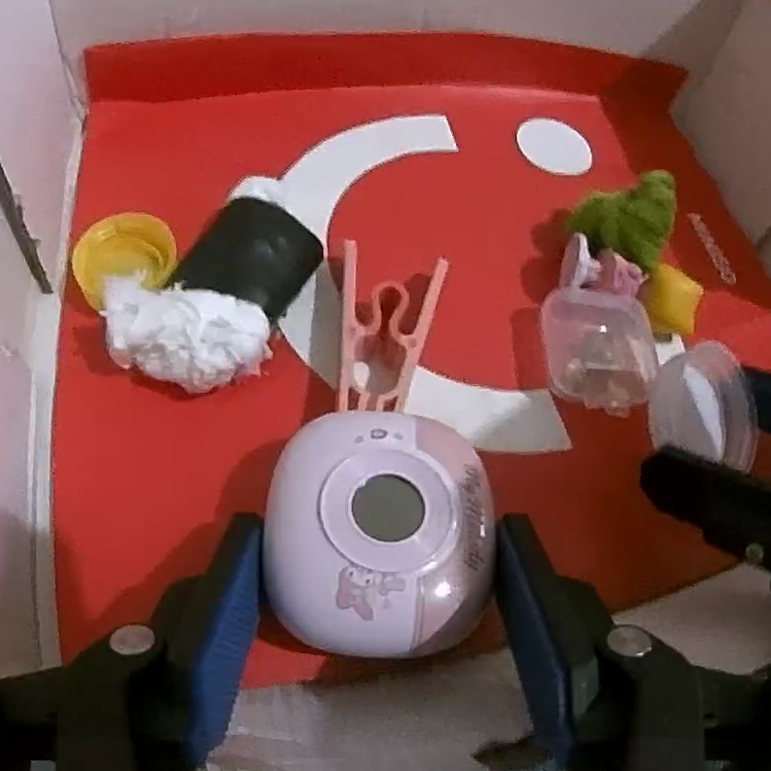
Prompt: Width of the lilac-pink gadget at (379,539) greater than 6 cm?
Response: nope

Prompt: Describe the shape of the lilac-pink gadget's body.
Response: It is a square with strongly rounded corners and sides.

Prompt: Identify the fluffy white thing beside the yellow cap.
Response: It looks like a clump of white cotton or similar fluffy fibre.

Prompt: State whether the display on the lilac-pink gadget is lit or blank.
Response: Blank

